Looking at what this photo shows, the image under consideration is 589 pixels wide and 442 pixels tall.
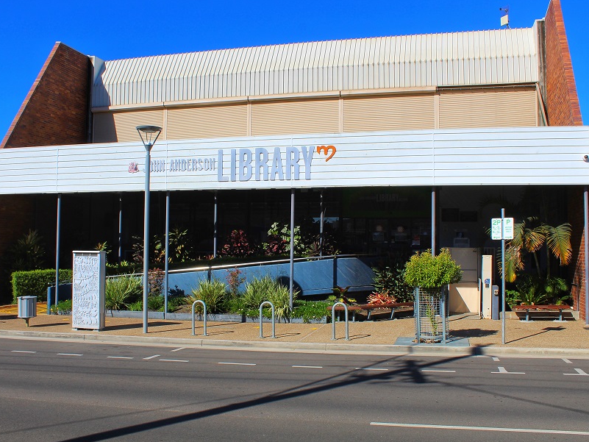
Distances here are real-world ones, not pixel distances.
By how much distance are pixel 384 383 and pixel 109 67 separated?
74.9ft

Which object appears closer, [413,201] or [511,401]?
[511,401]

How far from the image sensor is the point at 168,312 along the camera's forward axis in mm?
18626

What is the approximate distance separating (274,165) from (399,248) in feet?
28.0

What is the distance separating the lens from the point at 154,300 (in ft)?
62.5

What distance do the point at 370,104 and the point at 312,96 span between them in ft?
7.78

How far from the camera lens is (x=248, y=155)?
18653 millimetres

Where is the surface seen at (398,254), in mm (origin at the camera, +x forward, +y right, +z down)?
(19830, 3343, 1059)

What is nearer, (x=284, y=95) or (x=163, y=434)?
(x=163, y=434)

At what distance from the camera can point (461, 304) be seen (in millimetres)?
19263

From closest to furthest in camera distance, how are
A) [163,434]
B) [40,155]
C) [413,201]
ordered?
[163,434] < [40,155] < [413,201]

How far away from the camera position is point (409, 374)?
35.3ft

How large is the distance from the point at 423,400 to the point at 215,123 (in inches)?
759

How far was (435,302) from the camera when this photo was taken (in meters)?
14.3

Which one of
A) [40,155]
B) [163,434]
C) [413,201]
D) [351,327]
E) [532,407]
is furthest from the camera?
[413,201]

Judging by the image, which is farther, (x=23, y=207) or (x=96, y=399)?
(x=23, y=207)

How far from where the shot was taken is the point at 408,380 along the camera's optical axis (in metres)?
10.2

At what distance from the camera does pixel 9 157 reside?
68.3 feet

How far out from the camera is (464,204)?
24.6 meters

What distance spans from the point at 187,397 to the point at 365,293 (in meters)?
11.9

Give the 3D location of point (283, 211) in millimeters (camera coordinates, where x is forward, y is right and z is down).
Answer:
(25779, -469, -405)

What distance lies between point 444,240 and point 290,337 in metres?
11.6

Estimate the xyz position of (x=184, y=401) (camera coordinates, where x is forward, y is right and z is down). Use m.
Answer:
(8.58, -1.55, 2.53)
